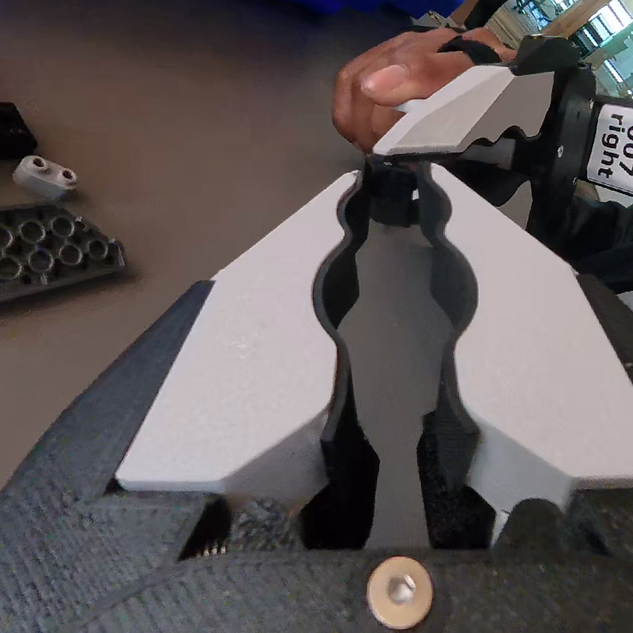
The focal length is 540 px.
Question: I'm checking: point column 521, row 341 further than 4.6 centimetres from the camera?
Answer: Yes

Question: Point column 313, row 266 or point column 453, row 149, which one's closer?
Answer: Point column 313, row 266

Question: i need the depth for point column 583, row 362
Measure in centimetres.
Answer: 8 centimetres

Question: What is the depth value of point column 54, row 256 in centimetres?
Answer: 16 centimetres

